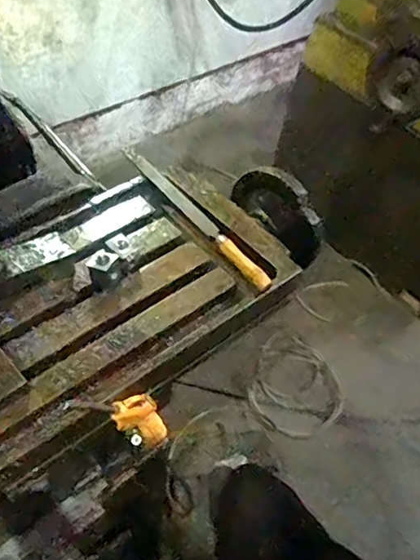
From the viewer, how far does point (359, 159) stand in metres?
1.880

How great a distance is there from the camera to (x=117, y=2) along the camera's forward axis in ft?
5.893

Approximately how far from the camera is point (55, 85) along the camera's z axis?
1821 mm

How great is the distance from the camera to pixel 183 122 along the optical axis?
7.551 feet

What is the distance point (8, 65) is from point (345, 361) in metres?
1.358

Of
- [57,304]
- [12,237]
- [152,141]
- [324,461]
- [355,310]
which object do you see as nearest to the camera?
[57,304]

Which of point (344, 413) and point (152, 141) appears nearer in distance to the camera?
point (344, 413)

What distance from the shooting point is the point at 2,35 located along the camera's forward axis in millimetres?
1585

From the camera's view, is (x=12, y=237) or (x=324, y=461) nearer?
(x=12, y=237)

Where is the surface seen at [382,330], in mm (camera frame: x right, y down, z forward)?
(542, 166, 1719)

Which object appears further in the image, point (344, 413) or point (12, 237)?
point (344, 413)

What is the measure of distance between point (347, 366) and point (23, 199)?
1232 millimetres

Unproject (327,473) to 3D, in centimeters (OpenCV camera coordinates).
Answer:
(31.8, 52.4, 139.8)

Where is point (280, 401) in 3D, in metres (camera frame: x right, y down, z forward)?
(0.203, 0.350, 1.500)

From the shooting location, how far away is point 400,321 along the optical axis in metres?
1.761

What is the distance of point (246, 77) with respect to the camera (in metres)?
2.399

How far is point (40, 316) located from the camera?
0.530m

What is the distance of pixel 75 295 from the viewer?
21.80 inches

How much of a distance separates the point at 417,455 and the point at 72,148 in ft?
5.110

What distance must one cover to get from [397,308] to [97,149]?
1235mm

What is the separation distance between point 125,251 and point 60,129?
1509 millimetres

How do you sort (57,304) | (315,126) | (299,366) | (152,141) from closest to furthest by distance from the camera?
(57,304) < (299,366) < (315,126) < (152,141)

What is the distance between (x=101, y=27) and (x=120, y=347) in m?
1.587
